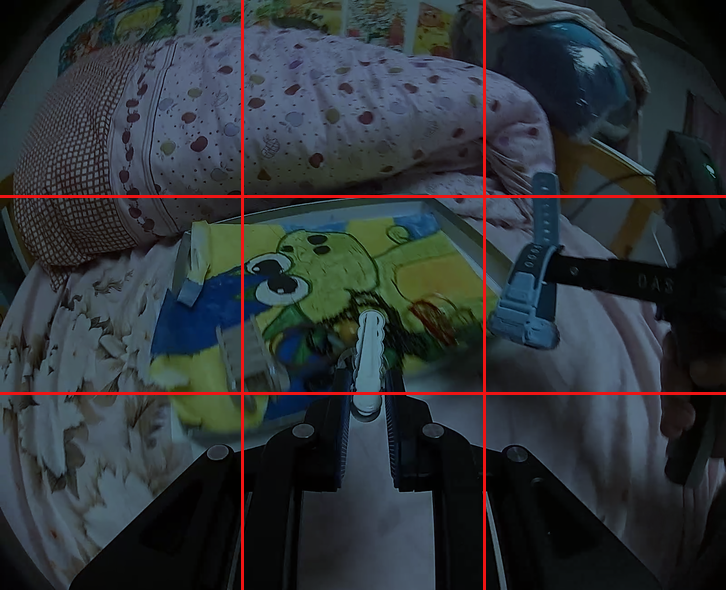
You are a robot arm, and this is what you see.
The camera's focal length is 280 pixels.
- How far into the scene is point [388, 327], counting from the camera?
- 0.247 m
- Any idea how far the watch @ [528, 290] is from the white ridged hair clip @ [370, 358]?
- 0.094 m
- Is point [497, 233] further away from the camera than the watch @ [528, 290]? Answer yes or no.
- Yes
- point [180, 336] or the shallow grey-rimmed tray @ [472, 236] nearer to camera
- Point [180, 336]
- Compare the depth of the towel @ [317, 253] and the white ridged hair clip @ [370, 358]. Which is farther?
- The towel
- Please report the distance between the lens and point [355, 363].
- 0.125 m
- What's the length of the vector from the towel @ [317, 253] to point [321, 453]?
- 0.273 m
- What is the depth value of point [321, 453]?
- 0.068 m
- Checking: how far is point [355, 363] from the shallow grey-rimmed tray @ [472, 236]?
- 0.285 m
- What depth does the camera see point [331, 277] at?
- 0.291 m
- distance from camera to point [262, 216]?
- 0.314 m
